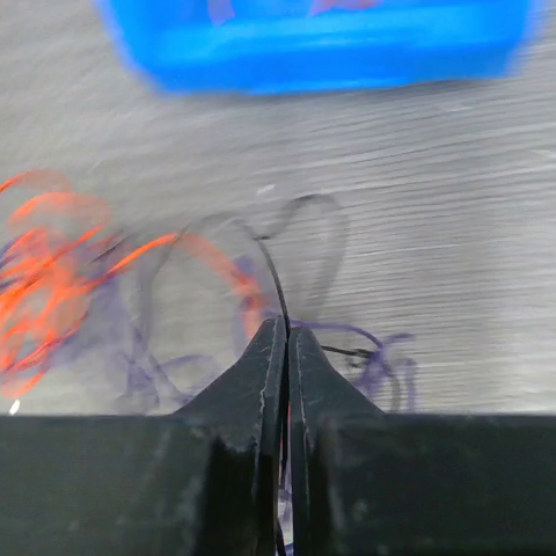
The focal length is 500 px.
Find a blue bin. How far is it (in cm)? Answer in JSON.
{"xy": [257, 46], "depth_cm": 19.1}
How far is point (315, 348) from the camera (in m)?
0.12
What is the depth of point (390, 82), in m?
0.21
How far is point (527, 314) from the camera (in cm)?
21.9
